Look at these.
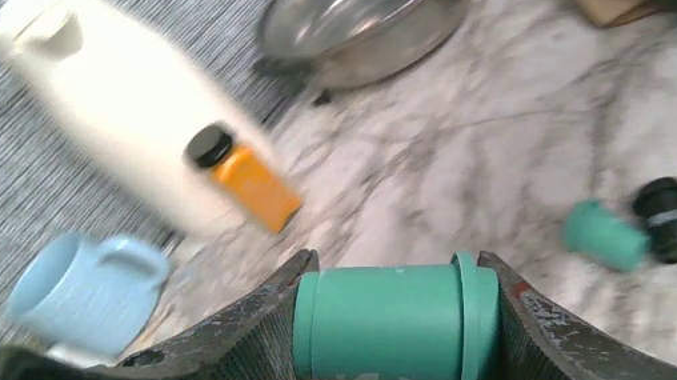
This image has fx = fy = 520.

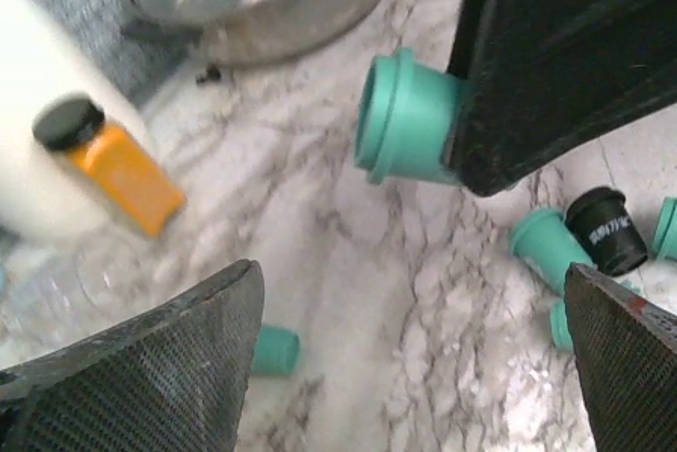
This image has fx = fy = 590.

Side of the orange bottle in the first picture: left.
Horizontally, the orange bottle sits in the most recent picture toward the left.
